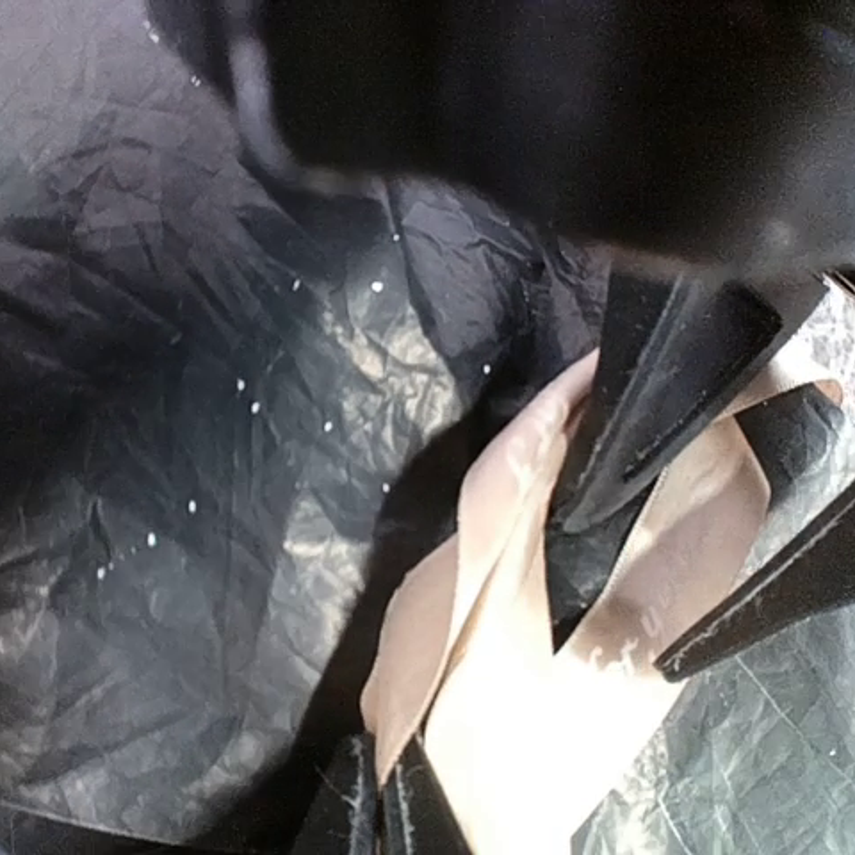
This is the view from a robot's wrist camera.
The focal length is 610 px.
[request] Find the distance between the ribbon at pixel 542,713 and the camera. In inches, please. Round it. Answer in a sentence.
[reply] The depth is 4 in.
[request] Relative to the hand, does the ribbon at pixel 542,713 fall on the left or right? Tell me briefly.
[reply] Going by the photo, right.
